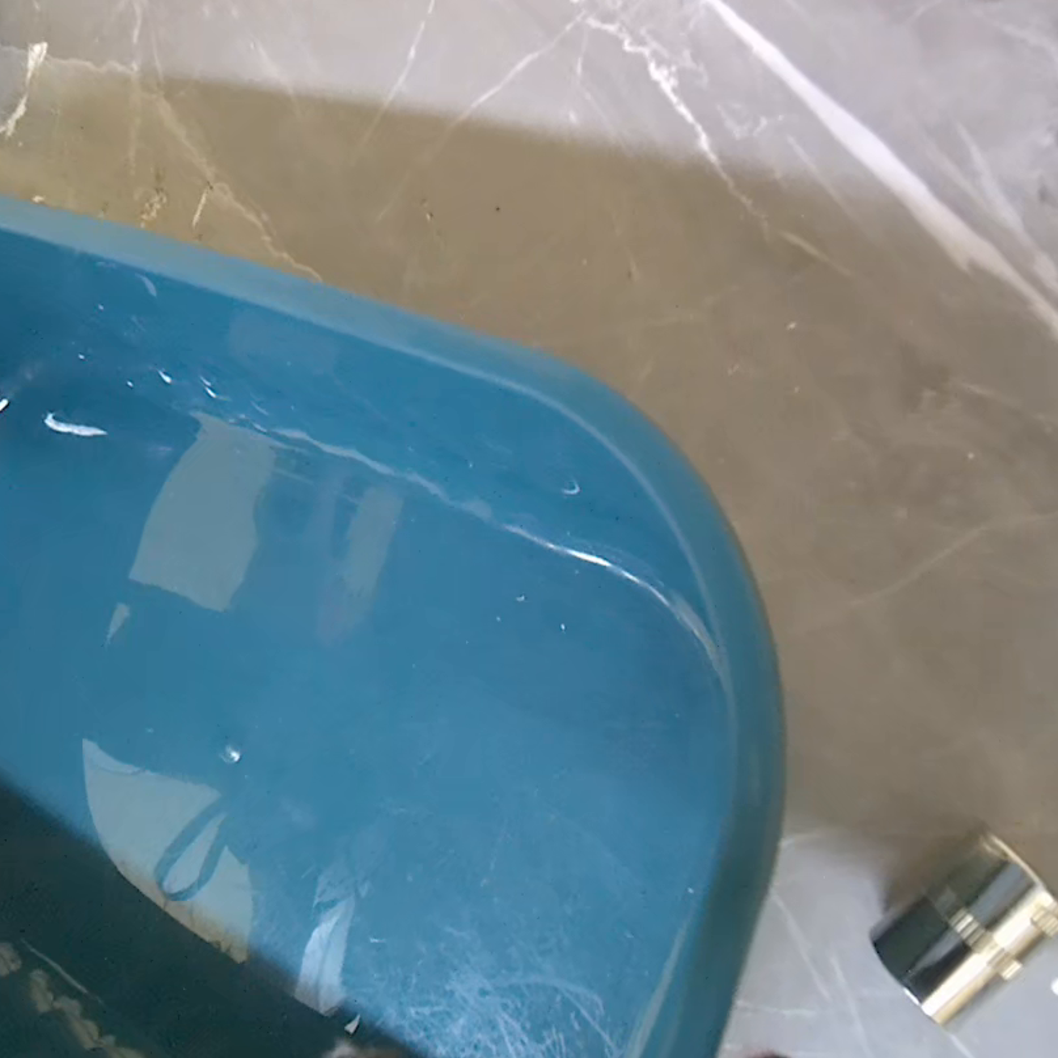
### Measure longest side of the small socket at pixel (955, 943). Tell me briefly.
Somewhere around 2.5 cm.

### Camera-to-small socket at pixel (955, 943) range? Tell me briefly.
Around 13.3 cm.

